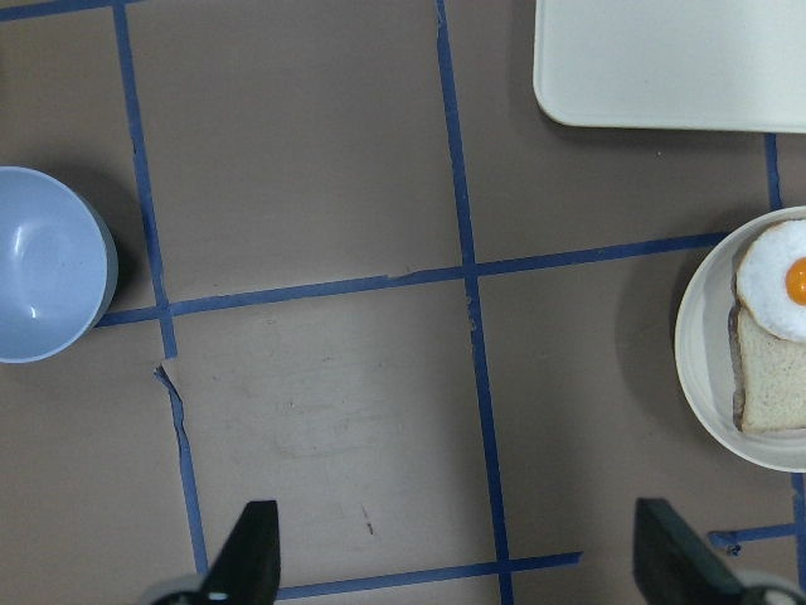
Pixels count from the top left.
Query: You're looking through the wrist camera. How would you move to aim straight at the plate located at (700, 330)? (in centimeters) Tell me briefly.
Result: 21.1 centimeters right and 0.5 centimeters up should do it.
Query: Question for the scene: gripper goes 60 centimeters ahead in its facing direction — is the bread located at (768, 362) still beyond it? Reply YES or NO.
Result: NO.
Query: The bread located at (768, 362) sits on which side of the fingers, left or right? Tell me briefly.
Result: Right, judging by the image.
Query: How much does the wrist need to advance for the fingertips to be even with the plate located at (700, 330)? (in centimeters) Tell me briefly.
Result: Roughly 29.1 centimeters.
